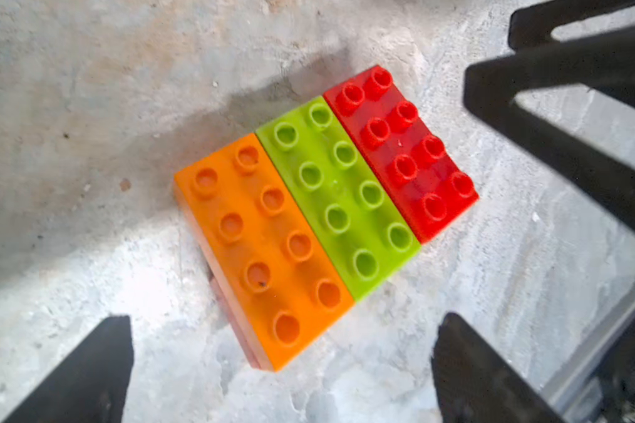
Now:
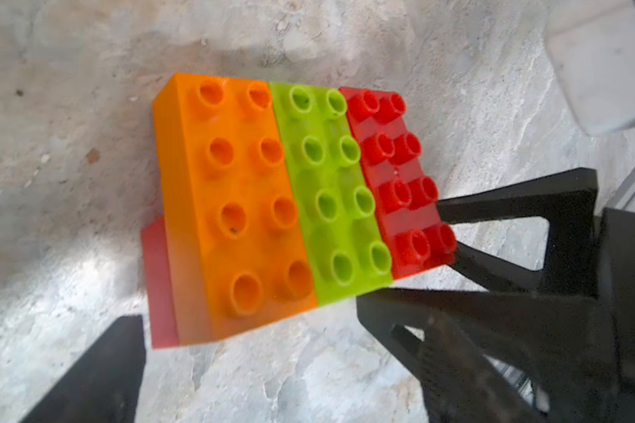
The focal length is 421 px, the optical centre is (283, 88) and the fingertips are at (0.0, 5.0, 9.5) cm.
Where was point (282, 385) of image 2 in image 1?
[309, 397]
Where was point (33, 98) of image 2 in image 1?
[76, 139]
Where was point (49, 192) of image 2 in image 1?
[91, 215]
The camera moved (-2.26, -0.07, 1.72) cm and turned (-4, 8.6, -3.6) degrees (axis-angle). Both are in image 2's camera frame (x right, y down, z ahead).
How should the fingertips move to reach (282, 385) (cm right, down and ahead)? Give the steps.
Same point in image 1: (309, 397)
Lens distortion: small
Corrected for the turn = (309, 397) rotated by (4, -8.6, 3.6) degrees = (228, 354)
Shift in x = 228 - 282 = -54 px
Pixels from centre = 228 - 283 = -55 px
Depth = (focal length · move right - pixels from centre · move ahead) / shift = (421 · (-2.26) - (-55) · 1.72) / (-54) = (-951.46 - (-94.6)) / (-54) = -856.86 / (-54) = 15.9 cm
Right of the camera ≈ 0.0 cm
Down from the camera ≈ 10.5 cm
From the fingertips = (right, down, depth) - fingertips = (0.0, 10.5, 15.9) - (0.0, 5.0, 9.5) = (0.0, 5.5, 6.4) cm
Would the fingertips close on that exact spot? no
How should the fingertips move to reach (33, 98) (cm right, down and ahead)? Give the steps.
Same point in image 1: (76, 139)
Lens distortion: small
Corrected for the turn = (76, 139) rotated by (4, -8.6, 3.6) degrees = (-10, 96)
Shift in x = -10 - 33 = -43 px
Pixels from centre = -10 - 283 = -293 px
Depth = (focal length · move right - pixels from centre · move ahead) / shift = (421 · (-2.26) - (-293) · 1.72) / (-43) = (-951.46 - (-503.96)) / (-43) = -447.5 / (-43) = 10.4 cm
Right of the camera = (x - centre x) · depth / focal length = (33 - 283) · 10.4 / 421 = -6.2 cm
Down from the camera = (y - centre y) · depth / focal length = (98 - 88) · 10.4 / 421 = 0.2 cm
From the fingertips = (right, down, depth) - fingertips = (-6.2, 0.2, 10.4) - (0.0, 5.0, 9.5) = (-6.2, -4.8, 0.9) cm
Would the fingertips close on that exact spot? no
